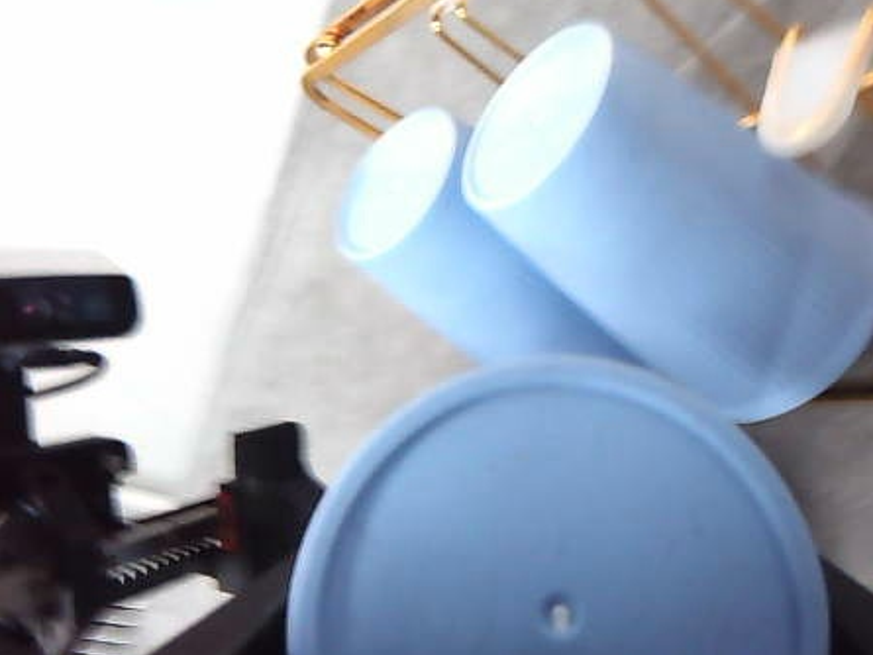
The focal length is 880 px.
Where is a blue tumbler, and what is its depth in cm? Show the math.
Position in the image: (736, 273)
Edges: (489, 103), (858, 352)
Size in pixels = √((858 − 489)² + (352 − 103)²) = 445 px
Physical size ≈ 12.5 cm
Distance from the camera = focal length × physical size ÷ size in pixels = 880 × 12.5 ÷ 445 = 24.7 cm
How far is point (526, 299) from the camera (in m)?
0.28
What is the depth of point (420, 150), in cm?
27.8
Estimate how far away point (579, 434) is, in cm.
9.4
